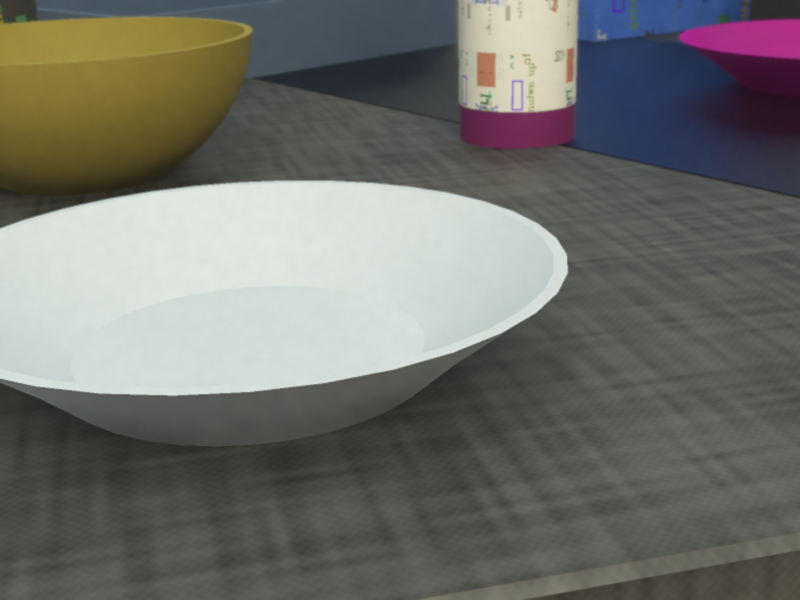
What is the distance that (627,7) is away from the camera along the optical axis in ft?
2.517

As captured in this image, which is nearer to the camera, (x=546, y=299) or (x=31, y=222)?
(x=546, y=299)

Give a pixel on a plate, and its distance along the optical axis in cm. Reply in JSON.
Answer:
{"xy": [260, 304], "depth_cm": 28.9}

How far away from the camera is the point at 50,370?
0.246m

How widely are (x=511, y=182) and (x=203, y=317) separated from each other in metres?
0.168

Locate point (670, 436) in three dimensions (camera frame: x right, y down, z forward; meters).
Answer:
(0.053, 0.027, 0.223)

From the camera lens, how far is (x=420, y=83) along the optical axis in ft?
2.046

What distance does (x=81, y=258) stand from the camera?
29.2cm

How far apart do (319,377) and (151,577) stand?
1.67 inches

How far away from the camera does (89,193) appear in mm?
415

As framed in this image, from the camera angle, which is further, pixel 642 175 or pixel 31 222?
pixel 642 175

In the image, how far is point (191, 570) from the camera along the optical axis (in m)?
0.184

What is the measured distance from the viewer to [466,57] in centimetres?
46.5

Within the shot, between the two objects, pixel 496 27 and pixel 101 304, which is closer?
pixel 101 304

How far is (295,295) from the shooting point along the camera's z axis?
0.965ft

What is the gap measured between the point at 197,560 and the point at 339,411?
43mm

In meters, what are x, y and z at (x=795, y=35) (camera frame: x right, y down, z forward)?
(0.226, -0.151, 0.647)

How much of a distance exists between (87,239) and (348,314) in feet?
0.242
